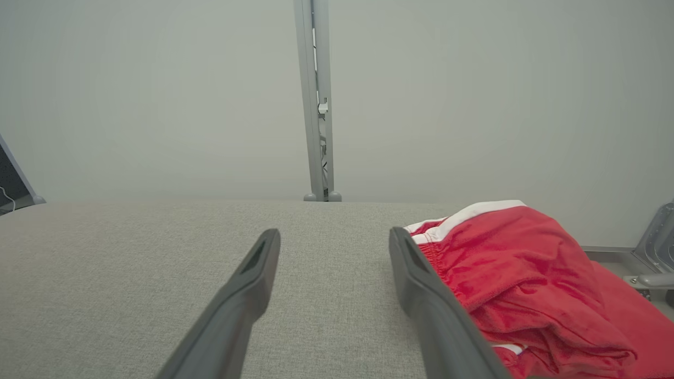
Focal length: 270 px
**From the camera's point of view, which is nearer: pixel (490,235) or pixel (597,228)?**
Pixel (490,235).

**Quick one: depth of pixel (462,152) in inches? A rough figure will do.**
Approx. 28 in.

**please estimate depth for pixel (430,337)
Measure in inches. A rough figure will do.**
Approx. 3 in.

**Estimate the camera's range to pixel (90,303). Measure in inches. A rough figure will do.**
Approx. 11 in.

**Does pixel (368,351) lie farther from the camera than pixel (602,120)? Reply YES or NO.**
NO.

**how far is pixel (602,120) from pixel (368,351) in real life
Measure in inches. A rough figure will do.**
Approx. 32 in.

**What is the distance between pixel (490,235) and pixel (90,303), measured point to point in inches? A rough figure will do.**
Approx. 17 in.

